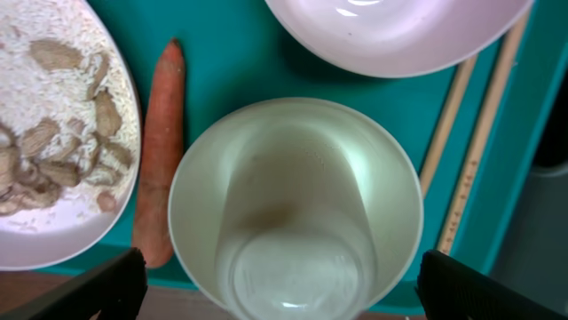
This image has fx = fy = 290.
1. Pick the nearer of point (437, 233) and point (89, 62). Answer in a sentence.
It's point (89, 62).
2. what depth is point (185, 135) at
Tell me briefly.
17.3 centimeters from the camera.
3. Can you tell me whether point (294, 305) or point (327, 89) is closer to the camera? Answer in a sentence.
It looks like point (294, 305) is nearer.
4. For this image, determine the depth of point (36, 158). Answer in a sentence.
The depth is 16.8 centimeters.
